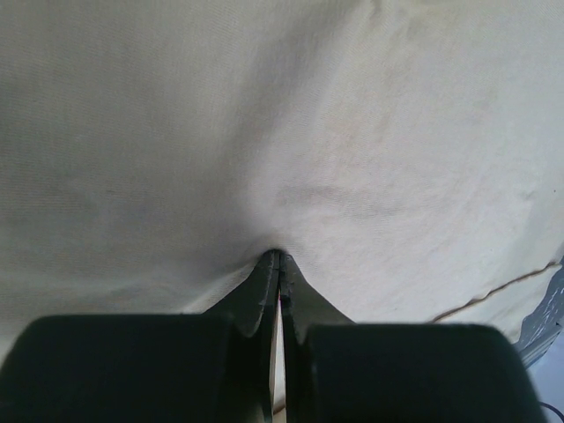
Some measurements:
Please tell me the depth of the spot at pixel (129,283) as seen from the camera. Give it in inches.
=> Approx. 4.8 inches
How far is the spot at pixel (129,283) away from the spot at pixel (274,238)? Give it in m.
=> Approx. 0.060 metres
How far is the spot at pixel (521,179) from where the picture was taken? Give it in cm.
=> Approx. 25.6 centimetres
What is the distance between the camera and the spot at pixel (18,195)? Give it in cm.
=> Approx. 9.1 centimetres
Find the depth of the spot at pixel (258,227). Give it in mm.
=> Approx. 141 millimetres
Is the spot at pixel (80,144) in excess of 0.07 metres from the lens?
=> Yes
